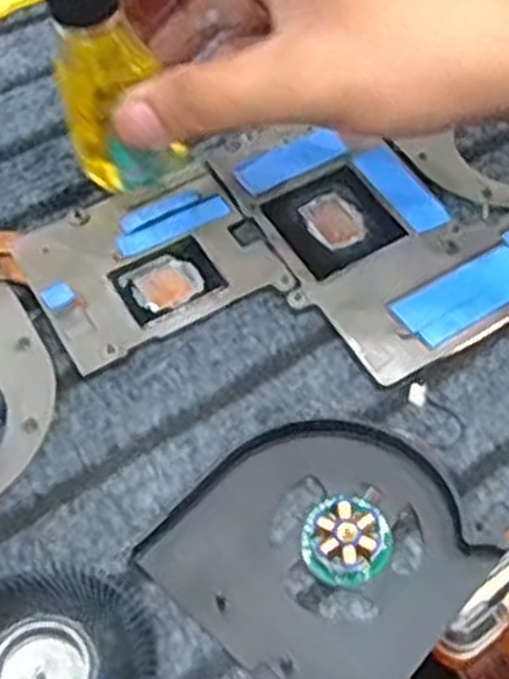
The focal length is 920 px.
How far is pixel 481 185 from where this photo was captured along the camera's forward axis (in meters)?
0.359

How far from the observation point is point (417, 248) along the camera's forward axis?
340 millimetres

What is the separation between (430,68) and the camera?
0.808 ft

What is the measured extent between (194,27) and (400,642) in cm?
20.9

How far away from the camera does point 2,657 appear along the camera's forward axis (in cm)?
26.2

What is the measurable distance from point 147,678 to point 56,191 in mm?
187

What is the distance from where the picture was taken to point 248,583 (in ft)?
0.920

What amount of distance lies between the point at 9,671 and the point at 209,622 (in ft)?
0.180

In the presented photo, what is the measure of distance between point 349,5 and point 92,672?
197 millimetres

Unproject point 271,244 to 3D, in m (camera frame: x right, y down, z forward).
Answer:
(0.007, -0.036, 0.341)

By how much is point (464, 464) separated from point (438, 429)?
0.014 m

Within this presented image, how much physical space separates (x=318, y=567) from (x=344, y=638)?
0.021 metres

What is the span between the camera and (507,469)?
299 mm

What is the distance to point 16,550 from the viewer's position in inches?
11.36

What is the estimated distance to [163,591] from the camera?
280mm

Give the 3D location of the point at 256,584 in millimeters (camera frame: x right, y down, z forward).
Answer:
(1, 72, 280)

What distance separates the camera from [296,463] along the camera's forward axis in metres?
0.299

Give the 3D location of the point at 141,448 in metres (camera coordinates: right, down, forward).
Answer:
(-0.036, 0.034, 0.305)
